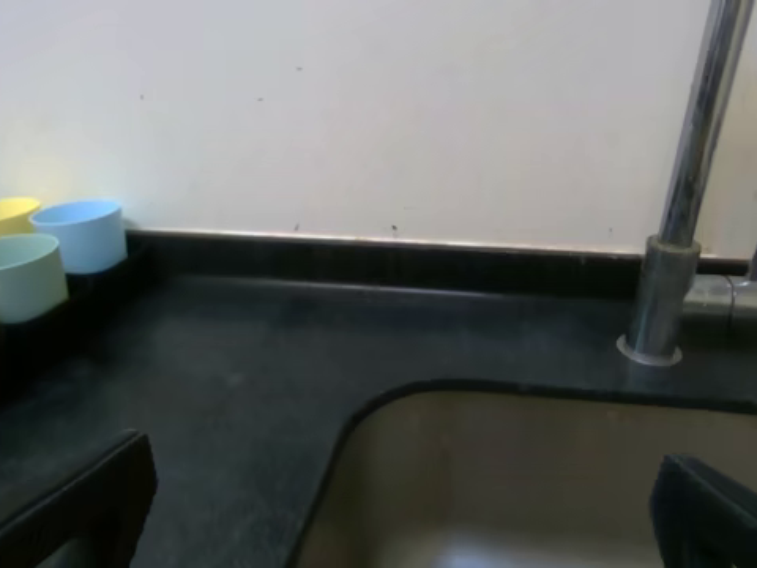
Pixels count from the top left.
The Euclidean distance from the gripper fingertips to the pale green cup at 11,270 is 40.5 cm.
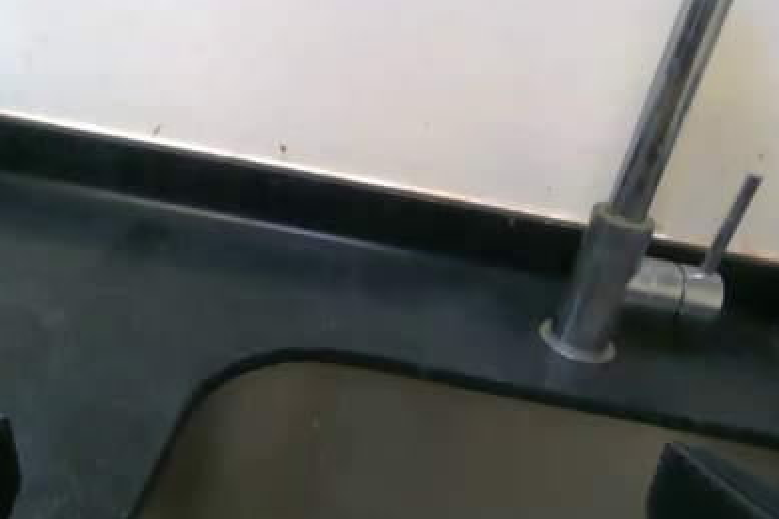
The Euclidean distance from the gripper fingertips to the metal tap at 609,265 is 33.7 cm.
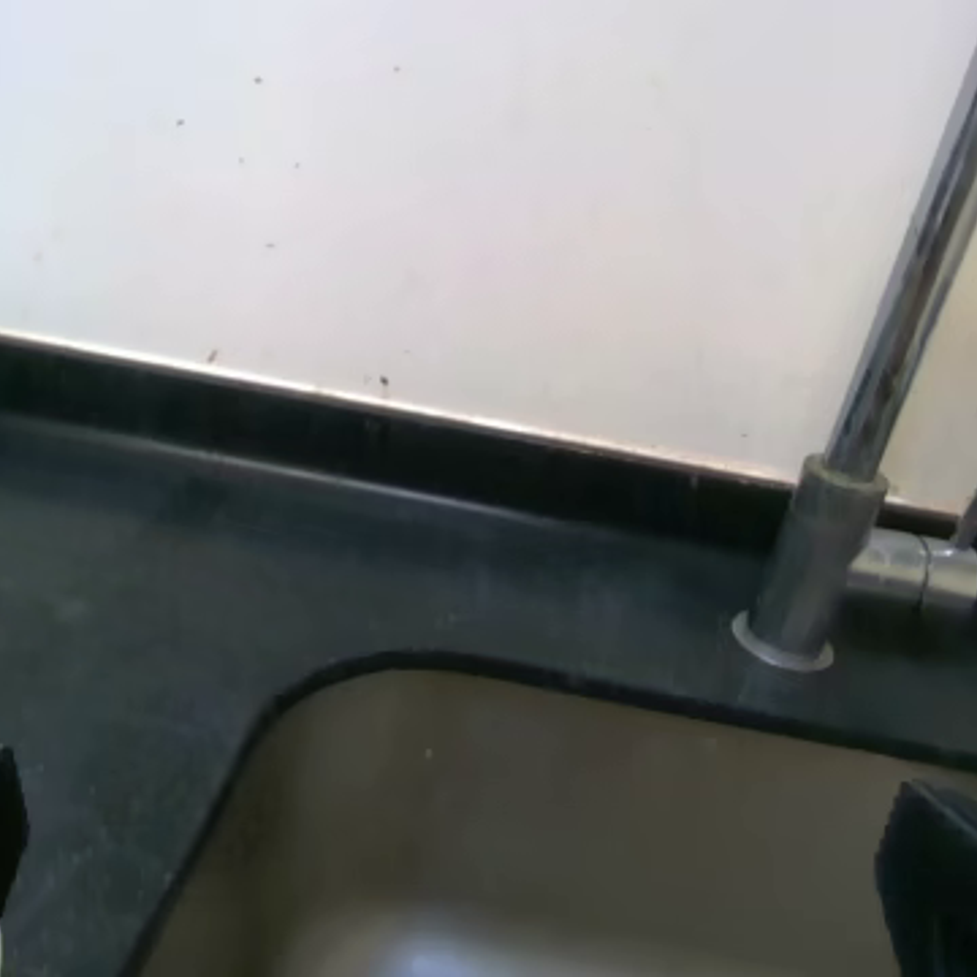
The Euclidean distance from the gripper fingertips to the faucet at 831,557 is 34.0 cm.
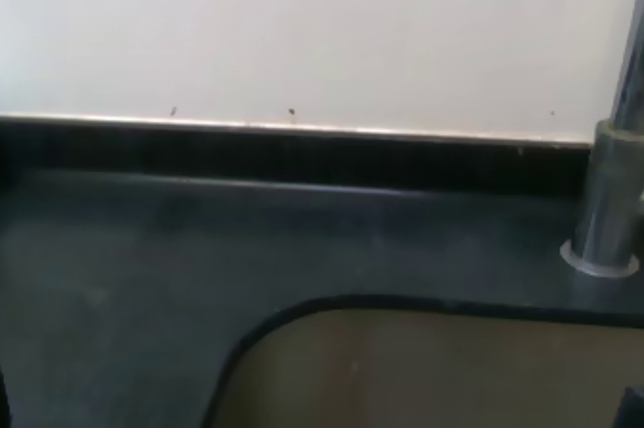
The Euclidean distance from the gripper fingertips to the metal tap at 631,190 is 34.3 cm.
